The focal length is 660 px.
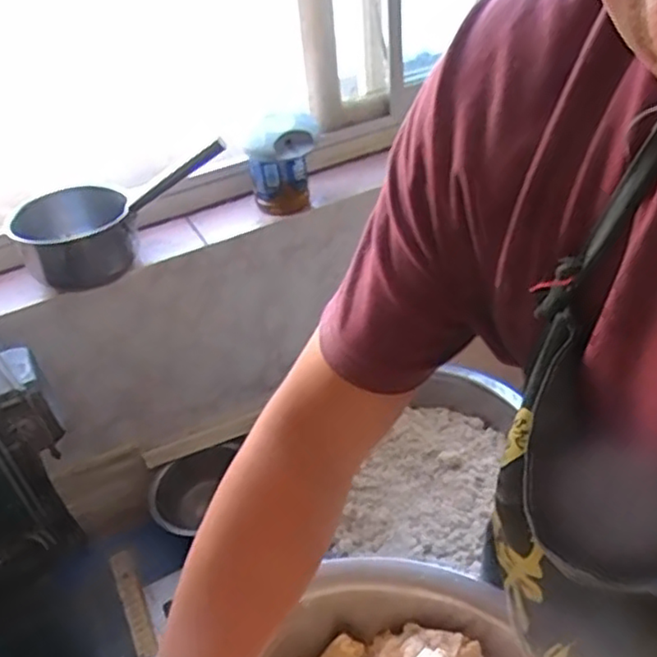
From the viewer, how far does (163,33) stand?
0.806 meters

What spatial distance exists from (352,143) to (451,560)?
0.657 meters

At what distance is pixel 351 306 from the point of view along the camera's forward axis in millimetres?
385

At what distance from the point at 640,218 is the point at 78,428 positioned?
91.5 centimetres

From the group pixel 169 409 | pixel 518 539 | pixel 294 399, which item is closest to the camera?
pixel 518 539

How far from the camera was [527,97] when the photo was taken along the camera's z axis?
282 millimetres

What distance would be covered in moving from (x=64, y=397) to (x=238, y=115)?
503 millimetres

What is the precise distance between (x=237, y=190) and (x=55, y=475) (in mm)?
524

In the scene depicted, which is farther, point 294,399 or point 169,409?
point 169,409

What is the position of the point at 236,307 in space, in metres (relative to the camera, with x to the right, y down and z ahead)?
(-0.136, -0.031, 0.977)

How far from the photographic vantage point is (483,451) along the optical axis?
3.436 feet

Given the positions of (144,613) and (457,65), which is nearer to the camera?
(457,65)

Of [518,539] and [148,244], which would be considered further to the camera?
[148,244]

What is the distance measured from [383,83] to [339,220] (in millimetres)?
288

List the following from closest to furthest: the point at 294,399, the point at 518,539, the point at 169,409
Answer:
1. the point at 518,539
2. the point at 294,399
3. the point at 169,409

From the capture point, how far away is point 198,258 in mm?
938

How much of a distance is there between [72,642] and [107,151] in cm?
68.0

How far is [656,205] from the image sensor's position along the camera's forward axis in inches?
9.66

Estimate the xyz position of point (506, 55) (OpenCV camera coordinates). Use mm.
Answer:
(78, -121, 290)

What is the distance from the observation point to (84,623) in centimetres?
92.6

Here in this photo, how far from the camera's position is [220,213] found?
3.296ft

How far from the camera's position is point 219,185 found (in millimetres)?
1021

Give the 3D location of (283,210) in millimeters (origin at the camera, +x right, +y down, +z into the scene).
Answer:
(-66, -175, 975)
